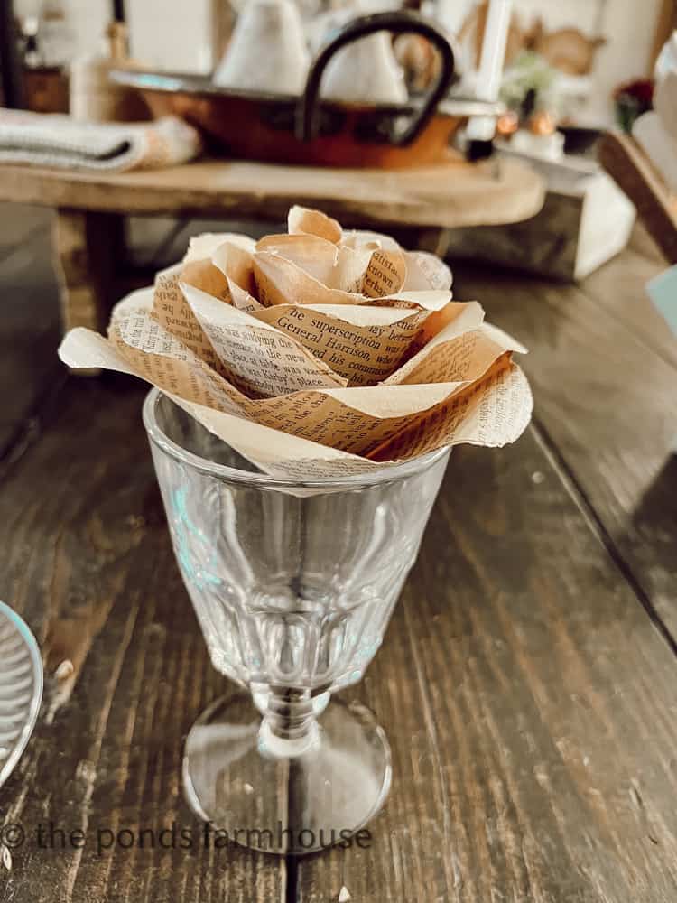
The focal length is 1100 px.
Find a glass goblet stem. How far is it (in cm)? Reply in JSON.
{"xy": [288, 723], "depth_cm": 40.1}
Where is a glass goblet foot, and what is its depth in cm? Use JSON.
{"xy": [286, 773], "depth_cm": 40.0}
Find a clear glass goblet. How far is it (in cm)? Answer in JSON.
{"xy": [288, 628], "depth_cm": 37.2}
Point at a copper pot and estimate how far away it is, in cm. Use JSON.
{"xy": [319, 116], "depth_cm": 72.2}
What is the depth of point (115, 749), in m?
0.39
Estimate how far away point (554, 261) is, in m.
0.97
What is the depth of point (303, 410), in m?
0.32
